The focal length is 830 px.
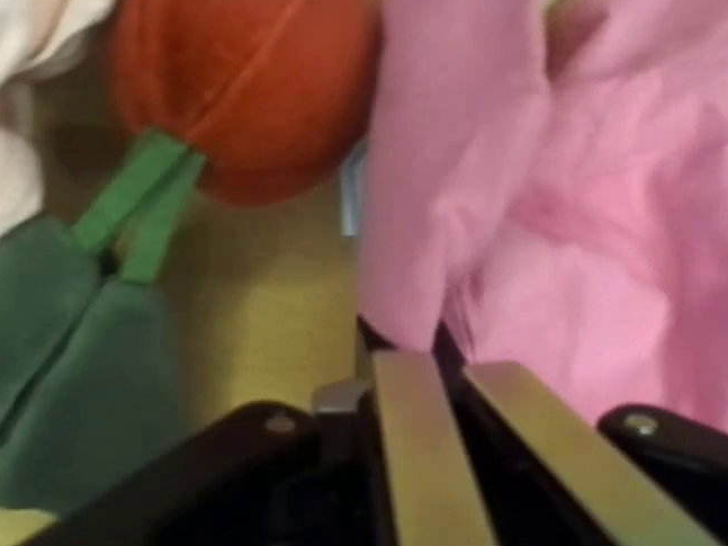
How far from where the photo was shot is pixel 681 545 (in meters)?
0.094

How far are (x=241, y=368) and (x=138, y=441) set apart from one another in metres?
0.042

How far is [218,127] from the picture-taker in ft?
0.653

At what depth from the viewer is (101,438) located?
0.227 metres

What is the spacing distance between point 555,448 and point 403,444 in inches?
0.80

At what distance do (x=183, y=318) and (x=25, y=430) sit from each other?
60 millimetres

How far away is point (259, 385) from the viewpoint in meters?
0.264

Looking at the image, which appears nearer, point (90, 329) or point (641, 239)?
point (90, 329)

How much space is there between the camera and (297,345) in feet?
0.872

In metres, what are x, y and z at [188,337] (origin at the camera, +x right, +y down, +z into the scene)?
(-0.056, 0.020, 0.257)

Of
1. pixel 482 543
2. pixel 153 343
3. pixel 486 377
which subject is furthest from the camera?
pixel 153 343

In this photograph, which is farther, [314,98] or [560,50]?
[560,50]

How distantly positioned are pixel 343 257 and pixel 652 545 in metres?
0.182

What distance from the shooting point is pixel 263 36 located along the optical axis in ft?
0.638

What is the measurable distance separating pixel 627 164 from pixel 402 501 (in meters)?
0.190

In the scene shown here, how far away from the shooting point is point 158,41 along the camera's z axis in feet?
0.644

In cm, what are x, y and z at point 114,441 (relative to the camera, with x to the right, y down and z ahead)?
(-7.1, 4.8, 22.9)

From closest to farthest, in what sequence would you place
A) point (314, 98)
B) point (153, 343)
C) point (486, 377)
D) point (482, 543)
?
point (482, 543) → point (486, 377) → point (314, 98) → point (153, 343)

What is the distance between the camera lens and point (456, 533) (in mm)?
92

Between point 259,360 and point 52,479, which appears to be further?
point 259,360

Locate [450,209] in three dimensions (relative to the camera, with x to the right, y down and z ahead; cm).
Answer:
(1.5, -1.2, 15.3)

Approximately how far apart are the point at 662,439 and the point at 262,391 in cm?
15.9

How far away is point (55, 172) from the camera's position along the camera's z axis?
24.3 centimetres
